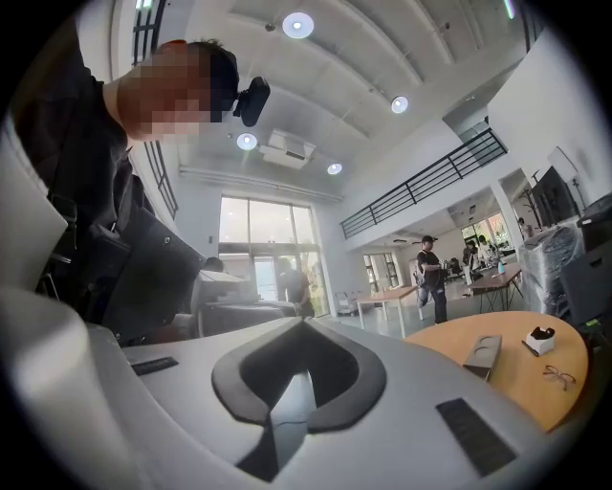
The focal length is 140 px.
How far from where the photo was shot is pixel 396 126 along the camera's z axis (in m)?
4.062

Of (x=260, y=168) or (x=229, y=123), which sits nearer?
(x=229, y=123)

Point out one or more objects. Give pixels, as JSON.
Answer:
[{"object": "box", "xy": [484, 354]}, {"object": "table", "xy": [507, 383]}]

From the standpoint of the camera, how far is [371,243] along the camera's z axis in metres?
5.761

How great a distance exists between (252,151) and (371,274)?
7.563m

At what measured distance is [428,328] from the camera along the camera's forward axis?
0.779m

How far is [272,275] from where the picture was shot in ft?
15.329

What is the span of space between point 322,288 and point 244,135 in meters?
5.751

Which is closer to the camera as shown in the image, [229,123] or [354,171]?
[229,123]

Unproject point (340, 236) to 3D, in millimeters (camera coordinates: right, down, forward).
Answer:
(1594, -225, 6472)

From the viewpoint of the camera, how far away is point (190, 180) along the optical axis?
12.533 ft

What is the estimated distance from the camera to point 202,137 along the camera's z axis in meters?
3.373

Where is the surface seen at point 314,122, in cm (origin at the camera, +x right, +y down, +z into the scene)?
(27.7, -409.7, 409.3)

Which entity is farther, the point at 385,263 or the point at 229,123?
the point at 385,263

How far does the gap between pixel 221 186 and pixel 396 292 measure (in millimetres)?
5956

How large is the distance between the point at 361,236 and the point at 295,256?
9.229 ft

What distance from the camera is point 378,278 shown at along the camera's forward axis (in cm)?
701.0

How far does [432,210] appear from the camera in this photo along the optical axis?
3.421 m
